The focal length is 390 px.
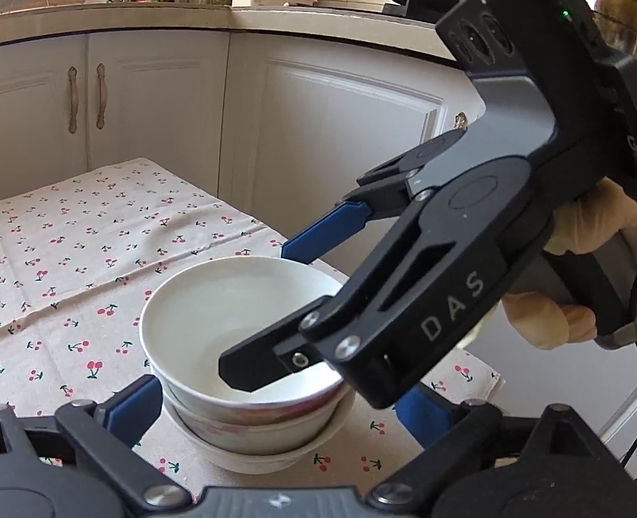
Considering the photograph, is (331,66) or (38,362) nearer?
(38,362)

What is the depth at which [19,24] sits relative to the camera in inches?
17.02

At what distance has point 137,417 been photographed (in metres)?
0.109

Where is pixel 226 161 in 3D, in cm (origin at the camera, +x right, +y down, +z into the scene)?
(-24.7, -26.8, 102.7)

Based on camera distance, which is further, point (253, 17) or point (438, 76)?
point (253, 17)

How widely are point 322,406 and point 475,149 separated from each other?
0.406ft

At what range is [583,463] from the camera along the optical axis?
0.182ft

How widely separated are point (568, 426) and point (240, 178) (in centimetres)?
101.0

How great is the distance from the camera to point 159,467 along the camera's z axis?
0.190 meters

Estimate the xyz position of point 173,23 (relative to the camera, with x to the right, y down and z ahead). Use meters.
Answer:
(-0.292, -0.509, 0.683)

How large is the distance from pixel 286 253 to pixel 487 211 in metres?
0.145

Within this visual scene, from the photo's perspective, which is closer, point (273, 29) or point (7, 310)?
point (7, 310)

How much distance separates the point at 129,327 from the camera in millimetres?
283

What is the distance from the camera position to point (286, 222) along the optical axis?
968 mm

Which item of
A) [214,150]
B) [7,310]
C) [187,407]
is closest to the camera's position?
[187,407]

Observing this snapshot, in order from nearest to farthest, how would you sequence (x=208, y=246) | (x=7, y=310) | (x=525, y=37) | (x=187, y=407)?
1. (x=525, y=37)
2. (x=187, y=407)
3. (x=7, y=310)
4. (x=208, y=246)

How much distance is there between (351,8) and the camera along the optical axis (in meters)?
1.128

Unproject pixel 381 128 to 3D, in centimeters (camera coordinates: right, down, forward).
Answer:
(12.4, -25.0, 71.7)

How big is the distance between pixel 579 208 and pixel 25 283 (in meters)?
0.417

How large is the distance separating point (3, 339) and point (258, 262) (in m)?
0.225

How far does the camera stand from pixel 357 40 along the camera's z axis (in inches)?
26.33

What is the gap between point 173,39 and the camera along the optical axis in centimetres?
74.1

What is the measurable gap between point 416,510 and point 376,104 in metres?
0.740
